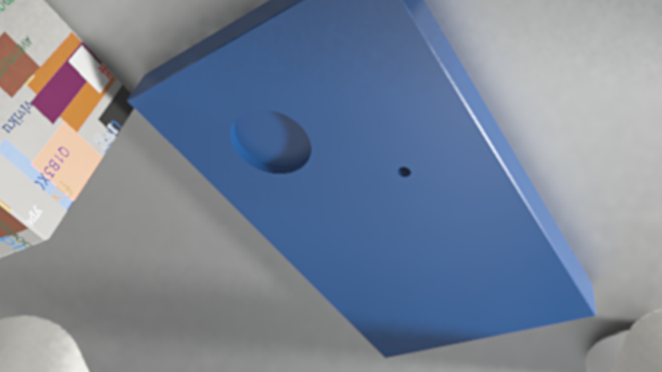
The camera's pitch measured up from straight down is 45°.
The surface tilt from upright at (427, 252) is 90°.
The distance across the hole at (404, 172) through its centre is 0.5cm.
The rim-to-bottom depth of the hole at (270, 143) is 0.5cm.
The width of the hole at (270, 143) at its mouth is 3.1cm.
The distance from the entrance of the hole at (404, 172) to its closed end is 0.4cm.
